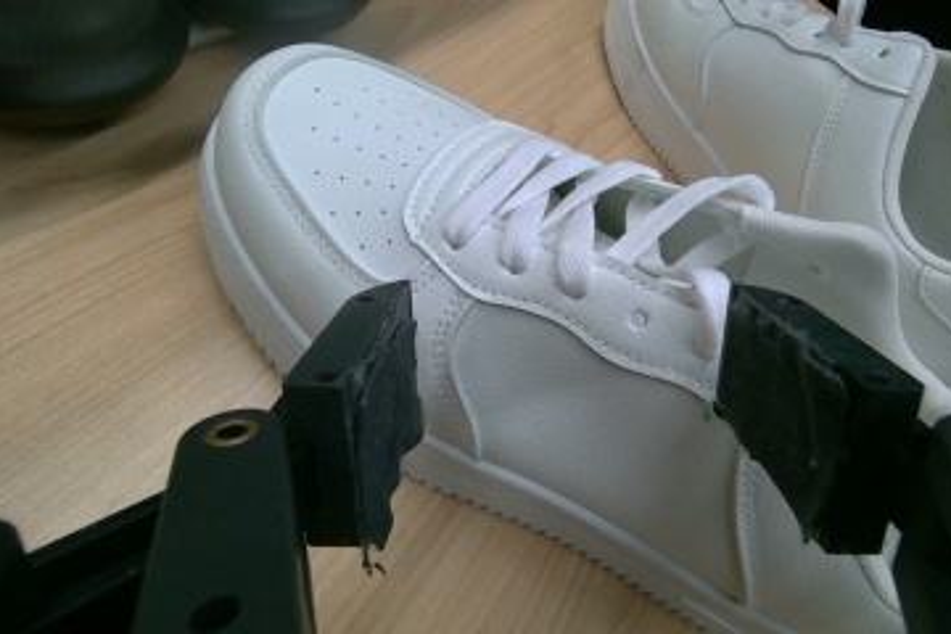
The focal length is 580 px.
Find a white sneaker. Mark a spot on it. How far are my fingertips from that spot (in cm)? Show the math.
Where the fingertips would meet: at (563, 327), depth ≈ 11.2 cm
White sneaker: at (373, 188), depth ≈ 15.4 cm
Forward = object depth − fingertip depth = 15.4 − 11.2 = 4.2 cm
Right of the fingertips ≈ -4.7 cm
Down from the fingertips ≈ -3.6 cm
Total distance = √(forward² + right² + down²) = √(4.2² + (-4.7)² + (-3.6)²) = 7.3 cm
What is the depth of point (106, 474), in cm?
15.3
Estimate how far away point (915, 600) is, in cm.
6.7
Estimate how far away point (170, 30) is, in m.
0.19
